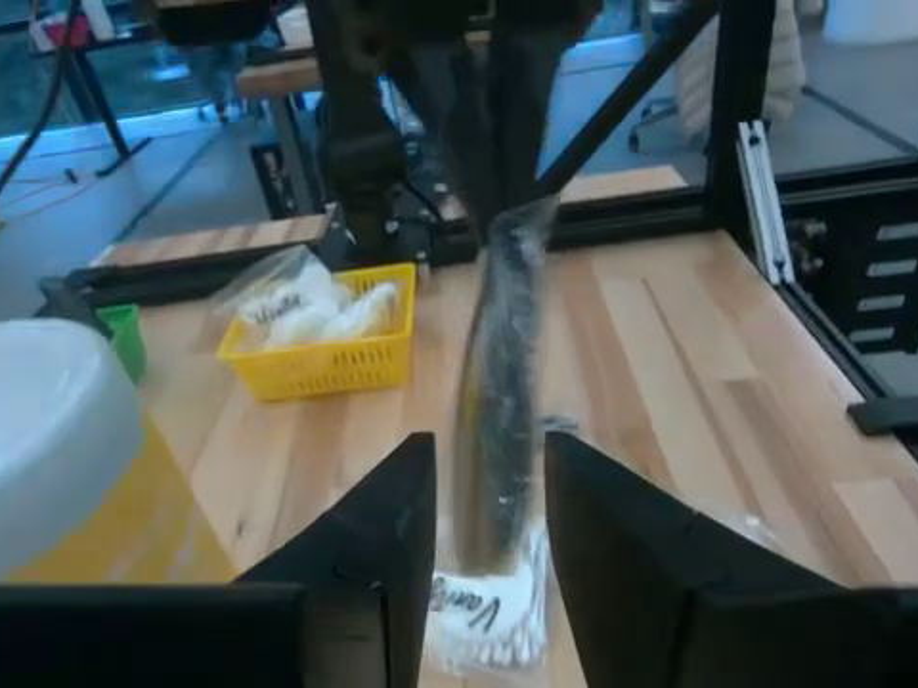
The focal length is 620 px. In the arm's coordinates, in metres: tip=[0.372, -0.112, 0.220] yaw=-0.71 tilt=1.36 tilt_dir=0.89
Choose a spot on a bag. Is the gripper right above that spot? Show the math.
Bag: at (500, 383)
Going straight down, the gripper lands: below the image
Offset right in the image: about 0.002 m
Offset up in the image: about 0.028 m
Image right, in the arm's axes = (cos(yaw), sin(yaw)) = (cos(-0.71), sin(-0.71)) = (0.758, -0.652)
Image up, in the arm's axes = (-sin(yaw), cos(yaw)) = (0.652, 0.758)
Move = offset right * image right + offset up * image up = 0.002 * (0.758, -0.652) + 0.028 * (0.652, 0.758) = (0.020, 0.020) m
Target = tip + move = (0.372, -0.112) + (0.020, 0.020) = (0.392, -0.092) m
Length of the move = sqrt(0.020^2 + 0.020^2) = 0.028 m
Lined up (within 0.02 m)? 0.028 >= 0.02, so no
